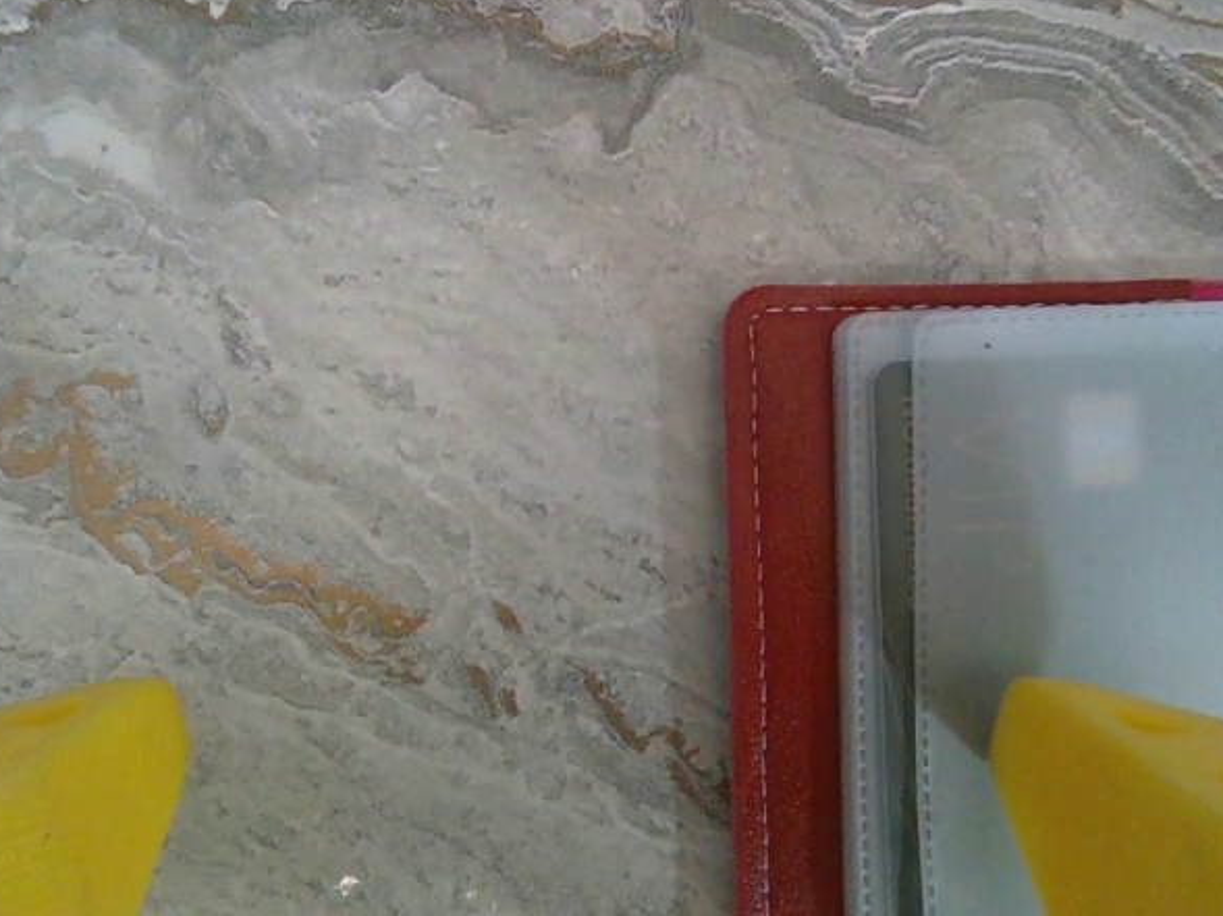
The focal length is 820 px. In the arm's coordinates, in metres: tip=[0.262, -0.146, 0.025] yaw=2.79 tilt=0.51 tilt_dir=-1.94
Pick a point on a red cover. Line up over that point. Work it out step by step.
Red cover: at (775, 605)
Going straight down, the gripper lands at: (587, 697)
Offset right in the image ≈ 0.023 m
Offset up in the image ≈ 0.012 m
Image right, in the arm's axes = (cos(yaw), sin(yaw)) = (cos(2.79), sin(2.79)) = (-0.939, 0.344)
Image up, in the arm's axes = (-sin(yaw), cos(yaw)) = (-0.344, -0.939)
Move = offset right × image right + offset up × image up = 0.023 × (-0.939, 0.344) + 0.012 × (-0.344, -0.939) = (-0.026, -0.003) m
New position = tip + move = (0.262, -0.146) + (-0.026, -0.003) = (0.236, -0.149) m
Length of the move = √((-0.026)² + (-0.003)²) = 0.026 m
Already lined up (within 0.02 m)? 0.026 ≥ 0.02, so no
